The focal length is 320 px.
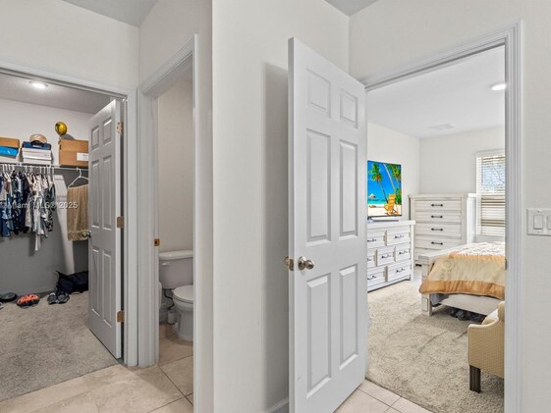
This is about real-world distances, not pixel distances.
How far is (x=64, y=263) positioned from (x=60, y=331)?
1726 millimetres

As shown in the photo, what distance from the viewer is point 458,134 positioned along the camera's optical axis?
593cm

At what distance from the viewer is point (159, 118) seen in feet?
10.8

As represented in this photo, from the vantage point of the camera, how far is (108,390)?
205cm

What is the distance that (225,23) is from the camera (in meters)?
1.57

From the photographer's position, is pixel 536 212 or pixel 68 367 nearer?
pixel 536 212

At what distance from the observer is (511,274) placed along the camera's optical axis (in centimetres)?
152

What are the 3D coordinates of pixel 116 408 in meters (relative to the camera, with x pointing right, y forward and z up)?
(-0.95, 1.87, -1.20)

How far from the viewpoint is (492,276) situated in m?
3.09

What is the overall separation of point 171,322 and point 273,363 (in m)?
1.72

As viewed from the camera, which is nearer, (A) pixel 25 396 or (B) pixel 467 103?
(A) pixel 25 396

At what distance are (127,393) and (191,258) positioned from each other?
4.52 feet

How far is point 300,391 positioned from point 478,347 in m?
1.24

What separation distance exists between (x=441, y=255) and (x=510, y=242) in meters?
2.09

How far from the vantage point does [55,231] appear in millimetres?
4328

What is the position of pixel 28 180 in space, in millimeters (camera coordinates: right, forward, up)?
(-3159, 3999, 328)

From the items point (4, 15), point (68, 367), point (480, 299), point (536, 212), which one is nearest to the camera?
point (536, 212)

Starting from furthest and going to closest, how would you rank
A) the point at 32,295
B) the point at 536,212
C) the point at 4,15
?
the point at 32,295 → the point at 4,15 → the point at 536,212

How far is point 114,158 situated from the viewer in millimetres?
2375

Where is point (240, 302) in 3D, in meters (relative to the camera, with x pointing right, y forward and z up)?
(-0.19, 1.65, -0.50)

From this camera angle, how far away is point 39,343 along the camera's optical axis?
108 inches

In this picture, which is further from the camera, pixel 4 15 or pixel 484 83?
pixel 484 83

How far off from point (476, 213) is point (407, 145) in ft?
5.56
